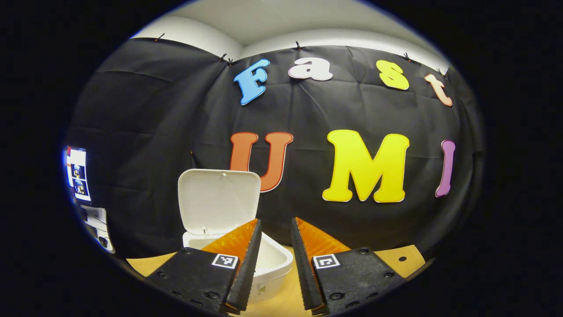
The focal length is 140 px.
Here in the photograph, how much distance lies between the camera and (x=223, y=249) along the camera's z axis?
0.079 meters

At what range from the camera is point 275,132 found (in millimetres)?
591

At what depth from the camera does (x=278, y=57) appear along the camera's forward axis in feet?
2.073

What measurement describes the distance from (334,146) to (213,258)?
1.687 feet

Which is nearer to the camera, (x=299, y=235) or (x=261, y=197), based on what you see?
(x=299, y=235)

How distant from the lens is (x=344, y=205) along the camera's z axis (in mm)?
464

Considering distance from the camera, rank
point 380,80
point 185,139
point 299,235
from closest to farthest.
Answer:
point 299,235
point 380,80
point 185,139

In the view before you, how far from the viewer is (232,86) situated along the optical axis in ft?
2.373

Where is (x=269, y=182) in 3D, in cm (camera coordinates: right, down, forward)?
(-4.7, 10.2, 58.1)

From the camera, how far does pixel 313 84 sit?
1.784ft

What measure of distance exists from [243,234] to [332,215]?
464mm

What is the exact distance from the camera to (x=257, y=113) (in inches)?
24.92

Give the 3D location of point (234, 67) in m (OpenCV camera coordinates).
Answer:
(-0.334, -0.771, 0.757)

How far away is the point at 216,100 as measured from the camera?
28.53 inches

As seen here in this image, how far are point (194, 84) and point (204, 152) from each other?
1.609 ft

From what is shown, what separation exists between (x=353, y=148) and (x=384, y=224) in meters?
0.379

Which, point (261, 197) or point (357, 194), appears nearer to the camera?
point (357, 194)

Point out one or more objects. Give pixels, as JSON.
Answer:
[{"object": "white garbage bin", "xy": [264, 268]}]
